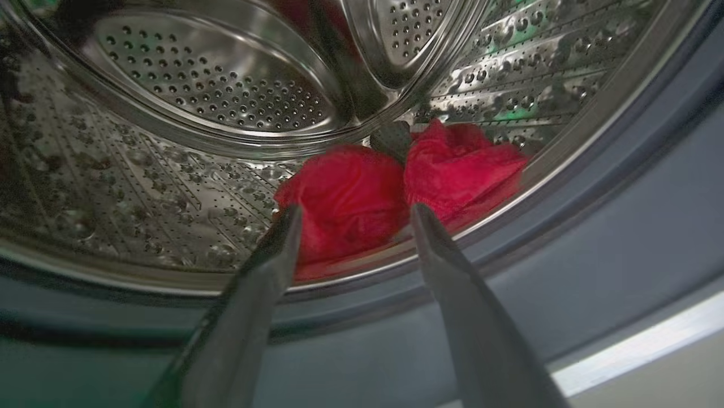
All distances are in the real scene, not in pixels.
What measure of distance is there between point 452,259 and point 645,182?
14.7cm

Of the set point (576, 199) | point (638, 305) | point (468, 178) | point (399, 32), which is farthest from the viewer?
point (399, 32)

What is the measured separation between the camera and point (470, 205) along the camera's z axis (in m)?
0.229

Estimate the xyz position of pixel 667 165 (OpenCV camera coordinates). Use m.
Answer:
(0.159, -0.017, 0.138)

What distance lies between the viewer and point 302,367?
0.480 ft

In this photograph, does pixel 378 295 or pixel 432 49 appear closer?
pixel 378 295

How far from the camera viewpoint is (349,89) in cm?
43.7

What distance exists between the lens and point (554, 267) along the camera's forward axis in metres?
0.166

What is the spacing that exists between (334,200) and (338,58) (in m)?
0.251

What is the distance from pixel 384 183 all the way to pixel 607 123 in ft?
0.558

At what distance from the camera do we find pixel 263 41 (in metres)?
0.363

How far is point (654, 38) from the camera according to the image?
154mm

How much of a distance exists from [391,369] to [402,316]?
0.108 ft

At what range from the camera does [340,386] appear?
144 mm

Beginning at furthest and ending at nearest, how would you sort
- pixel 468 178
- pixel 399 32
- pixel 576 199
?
1. pixel 399 32
2. pixel 468 178
3. pixel 576 199

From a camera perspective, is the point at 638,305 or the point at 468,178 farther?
the point at 468,178

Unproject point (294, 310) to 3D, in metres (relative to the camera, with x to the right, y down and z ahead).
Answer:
(-0.041, 0.071, 0.177)

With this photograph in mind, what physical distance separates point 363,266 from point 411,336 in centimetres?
6.0

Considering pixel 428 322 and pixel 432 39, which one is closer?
pixel 428 322

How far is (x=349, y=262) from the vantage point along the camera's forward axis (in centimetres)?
21.4

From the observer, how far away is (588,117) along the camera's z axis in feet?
0.605

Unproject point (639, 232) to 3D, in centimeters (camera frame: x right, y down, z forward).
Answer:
(14.8, 1.8, 14.2)

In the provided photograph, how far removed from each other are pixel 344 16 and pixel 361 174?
238 millimetres
